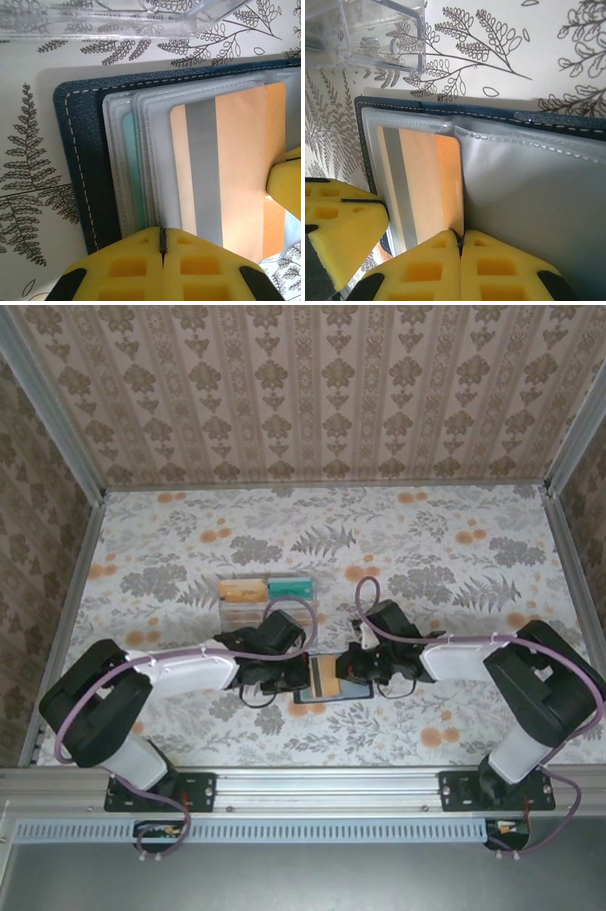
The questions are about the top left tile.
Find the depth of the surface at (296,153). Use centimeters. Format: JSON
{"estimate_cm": 11}
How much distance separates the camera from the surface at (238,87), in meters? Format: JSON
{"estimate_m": 0.09}
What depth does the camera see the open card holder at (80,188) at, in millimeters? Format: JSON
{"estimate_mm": 84}
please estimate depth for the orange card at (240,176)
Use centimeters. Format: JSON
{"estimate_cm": 10}
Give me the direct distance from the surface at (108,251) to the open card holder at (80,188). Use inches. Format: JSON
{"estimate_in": 1}
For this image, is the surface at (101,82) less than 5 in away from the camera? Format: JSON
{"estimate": true}
